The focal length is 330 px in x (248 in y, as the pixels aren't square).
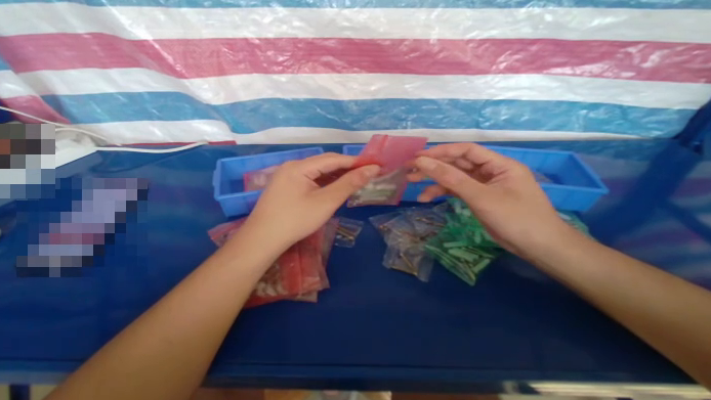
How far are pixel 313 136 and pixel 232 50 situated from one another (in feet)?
0.749

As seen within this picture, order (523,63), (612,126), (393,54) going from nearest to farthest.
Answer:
(393,54) → (523,63) → (612,126)

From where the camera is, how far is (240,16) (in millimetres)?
391

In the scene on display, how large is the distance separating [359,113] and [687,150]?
536 millimetres

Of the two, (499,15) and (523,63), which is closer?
(499,15)

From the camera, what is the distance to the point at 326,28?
41.9 centimetres

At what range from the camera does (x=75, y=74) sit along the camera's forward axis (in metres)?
0.460

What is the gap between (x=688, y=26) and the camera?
43.3 centimetres

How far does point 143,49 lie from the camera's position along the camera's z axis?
0.383 m

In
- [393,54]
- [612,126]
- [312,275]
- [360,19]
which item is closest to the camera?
[312,275]

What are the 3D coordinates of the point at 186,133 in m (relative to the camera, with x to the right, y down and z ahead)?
(-0.315, -0.158, 0.574)

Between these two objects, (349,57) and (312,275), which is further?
(349,57)

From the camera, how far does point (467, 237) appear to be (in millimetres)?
389

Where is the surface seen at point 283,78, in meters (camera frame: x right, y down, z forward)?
(-0.113, -0.251, 0.480)

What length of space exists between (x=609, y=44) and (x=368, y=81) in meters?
0.355

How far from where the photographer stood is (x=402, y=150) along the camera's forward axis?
344mm

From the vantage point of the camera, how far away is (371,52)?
1.520 feet

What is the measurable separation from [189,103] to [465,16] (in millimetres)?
475

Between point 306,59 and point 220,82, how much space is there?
14.1 centimetres

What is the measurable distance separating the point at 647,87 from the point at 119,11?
773mm

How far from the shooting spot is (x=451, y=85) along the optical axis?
531mm

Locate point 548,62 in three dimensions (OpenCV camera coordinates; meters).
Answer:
(0.307, -0.288, 0.514)
